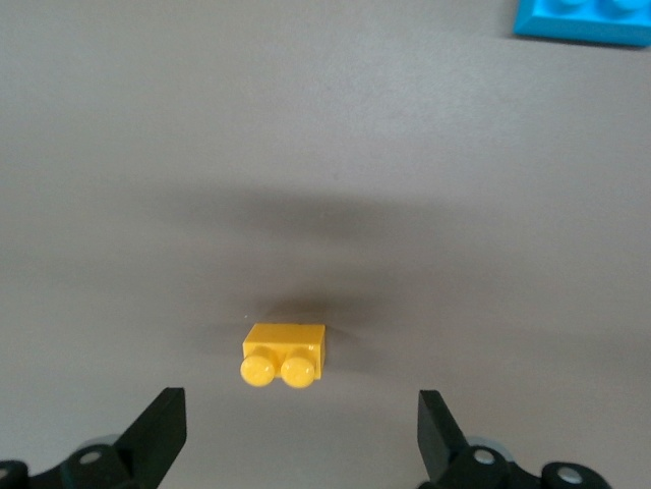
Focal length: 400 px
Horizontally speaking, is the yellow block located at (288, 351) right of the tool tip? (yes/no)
no
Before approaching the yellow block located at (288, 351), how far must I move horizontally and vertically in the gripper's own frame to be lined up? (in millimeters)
left 22 millimeters; down 31 millimeters
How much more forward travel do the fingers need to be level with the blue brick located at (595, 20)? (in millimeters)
approx. 90 millimeters
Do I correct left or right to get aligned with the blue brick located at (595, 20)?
right
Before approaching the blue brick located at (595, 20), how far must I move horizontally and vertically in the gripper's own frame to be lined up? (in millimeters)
right 171 millimeters; up 193 millimeters
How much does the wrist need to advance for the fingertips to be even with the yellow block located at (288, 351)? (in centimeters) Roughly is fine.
approx. 14 centimeters
